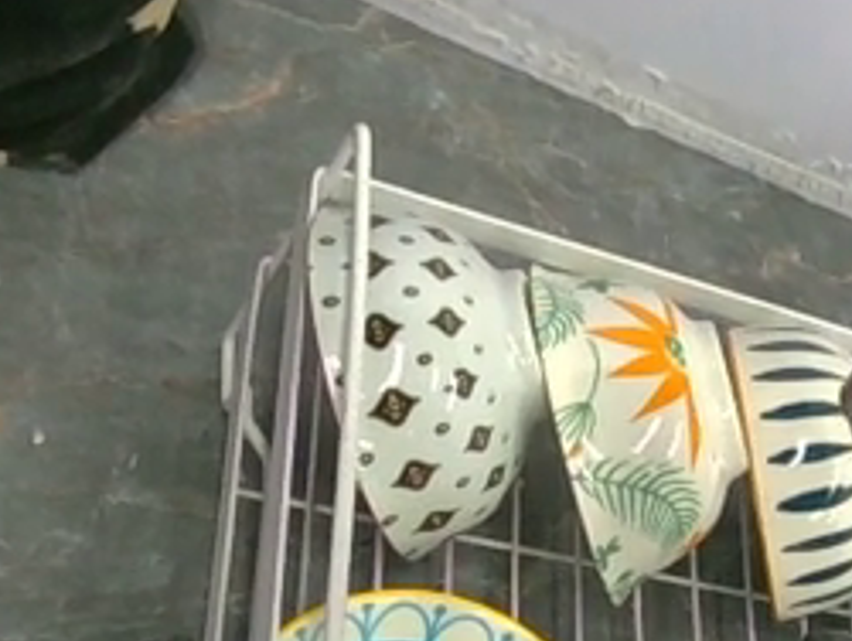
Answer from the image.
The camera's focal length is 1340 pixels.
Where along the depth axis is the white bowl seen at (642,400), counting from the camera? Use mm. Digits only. 416
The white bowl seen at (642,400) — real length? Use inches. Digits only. 3.6
